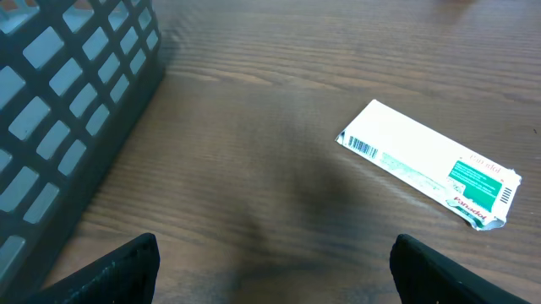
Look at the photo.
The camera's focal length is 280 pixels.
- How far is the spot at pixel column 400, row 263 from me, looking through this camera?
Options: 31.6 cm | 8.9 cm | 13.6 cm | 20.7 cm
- 8.9 cm
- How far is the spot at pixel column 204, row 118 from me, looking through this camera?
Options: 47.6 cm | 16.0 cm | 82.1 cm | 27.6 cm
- 27.6 cm
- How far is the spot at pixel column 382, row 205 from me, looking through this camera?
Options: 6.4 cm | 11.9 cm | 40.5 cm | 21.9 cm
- 21.9 cm
